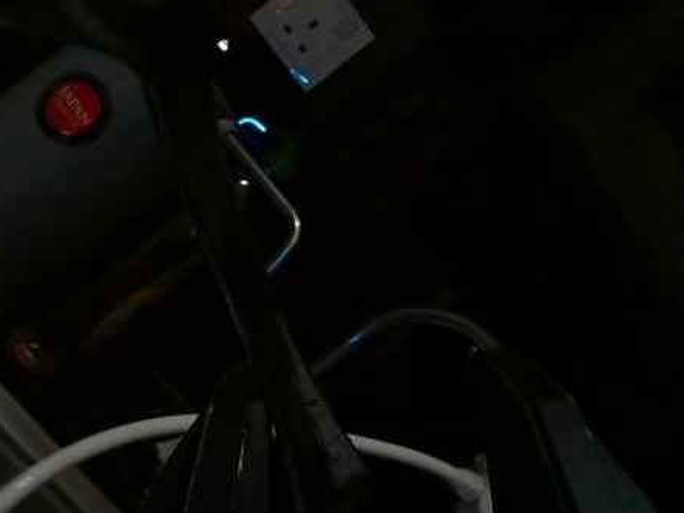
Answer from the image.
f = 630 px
1. Depth estimate for the spot at pixel (x=33, y=147), please. Answer in mm. Answer in JSON.
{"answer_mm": 400}
2. Depth estimate for the spot at pixel (x=329, y=53), please. Answer in mm. Answer in JSON.
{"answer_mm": 594}
3. Depth estimate for the spot at pixel (x=284, y=427), please. Answer in mm. Answer in JSON.
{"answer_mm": 94}
4. Depth estimate for the spot at pixel (x=179, y=492), please. Answer in mm. Answer in JSON.
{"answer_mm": 75}
5. Depth estimate for the spot at pixel (x=70, y=175), please. Answer in mm. Answer in JSON.
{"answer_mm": 389}
6. Depth estimate for the spot at pixel (x=54, y=146), please. Answer in mm. Answer in JSON.
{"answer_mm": 399}
7. How far is the spot at pixel (x=613, y=502) from where the picture was taken? Answer in mm. Answer in JSON.
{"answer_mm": 72}
